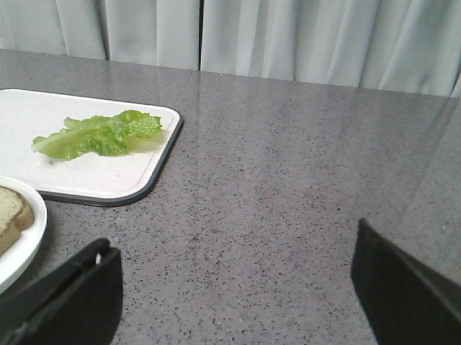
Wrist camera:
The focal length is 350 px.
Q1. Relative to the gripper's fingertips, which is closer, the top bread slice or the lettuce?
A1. The top bread slice.

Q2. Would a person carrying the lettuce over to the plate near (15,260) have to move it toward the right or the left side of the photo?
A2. Left.

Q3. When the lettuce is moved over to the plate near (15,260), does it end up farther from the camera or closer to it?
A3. Closer.

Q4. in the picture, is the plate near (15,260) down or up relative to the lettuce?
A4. Down.

